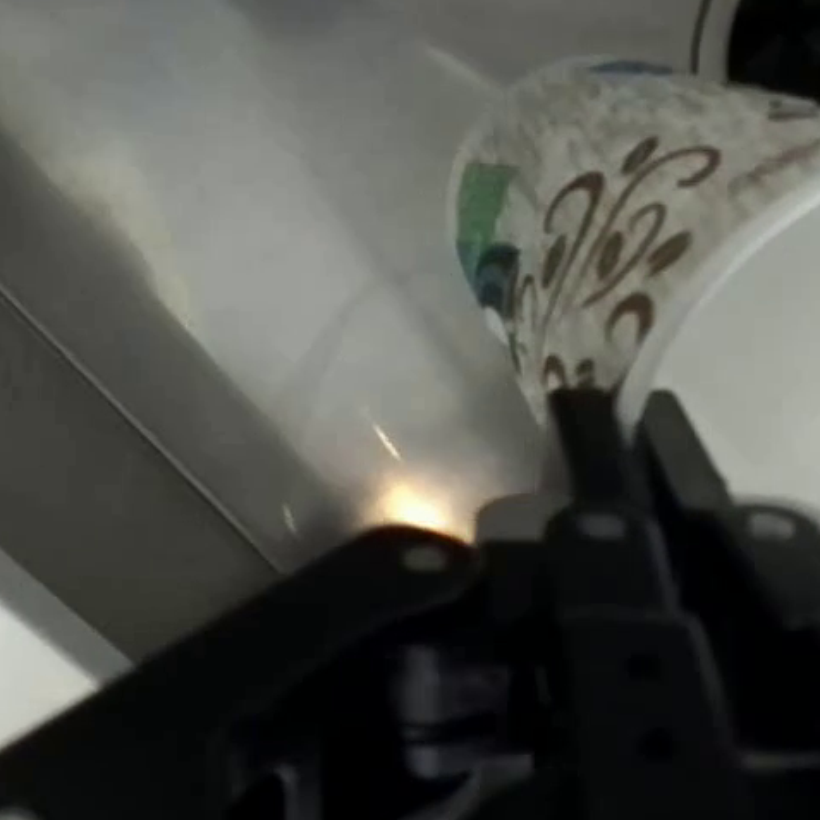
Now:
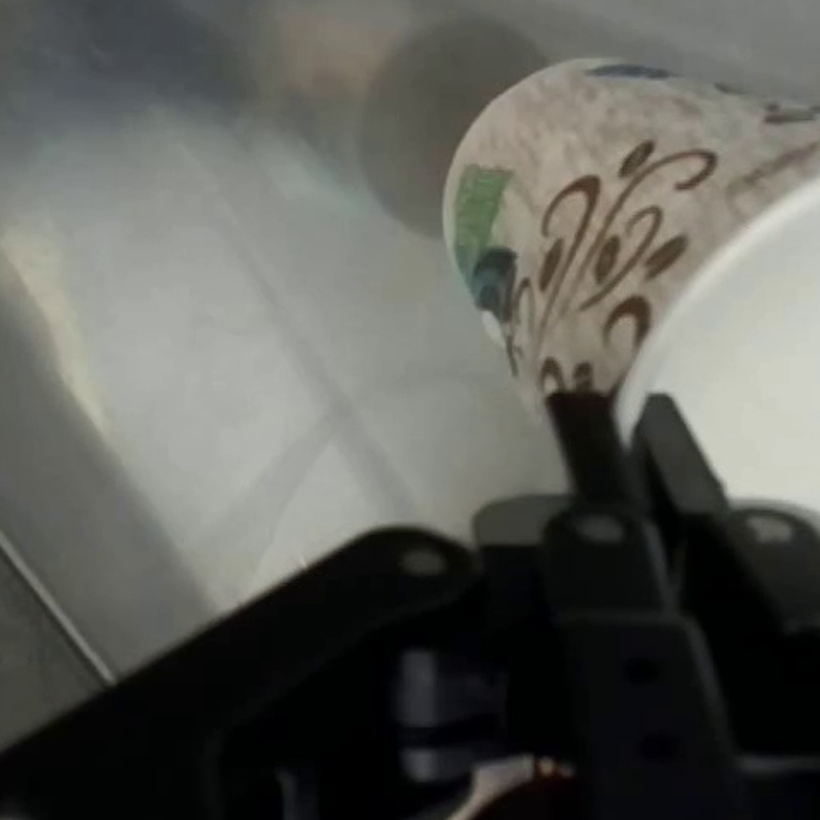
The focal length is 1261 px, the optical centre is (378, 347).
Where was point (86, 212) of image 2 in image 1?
[160, 183]
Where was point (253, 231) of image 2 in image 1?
[276, 180]
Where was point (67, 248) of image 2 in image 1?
[151, 210]
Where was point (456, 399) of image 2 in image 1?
[439, 279]
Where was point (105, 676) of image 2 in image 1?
[217, 500]
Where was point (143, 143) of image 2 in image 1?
[192, 132]
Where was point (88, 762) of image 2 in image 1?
on the gripper
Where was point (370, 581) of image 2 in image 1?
on the gripper
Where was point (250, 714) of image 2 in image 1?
on the gripper
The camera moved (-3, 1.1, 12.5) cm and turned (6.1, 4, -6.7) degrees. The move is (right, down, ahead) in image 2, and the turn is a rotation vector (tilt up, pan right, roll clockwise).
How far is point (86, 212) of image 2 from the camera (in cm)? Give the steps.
In image 1: (160, 183)
Lens distortion: small
With the camera's turn undone = (160, 183) rotated by (-6.1, -4, 6.7) degrees = (84, 287)
Parallax in y = 287 - 212 = 75 px
Pixels from centre = 287 - 347 = -60 px
Depth = (focal length * move down - pixels from centre * move ahead) / parallax = (1261 * 1.1 - (-60) * 12.5) / 75 = (1387.1 - (-750)) / 75 = 2137.1 / 75 = 28.5 cm
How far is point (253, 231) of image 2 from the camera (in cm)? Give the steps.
In image 1: (276, 180)
Lens distortion: small
With the camera's turn undone = (276, 180) rotated by (-6.1, -4, 6.7) degrees = (201, 298)
Parallax in y = 298 - 231 = 67 px
Pixels from centre = 298 - 347 = -49 px
Depth = (focal length * move down - pixels from centre * move ahead) / parallax = (1261 * 1.1 - (-49) * 12.5) / 67 = (1387.1 - (-612.5)) / 67 = 1999.6 / 67 = 29.8 cm
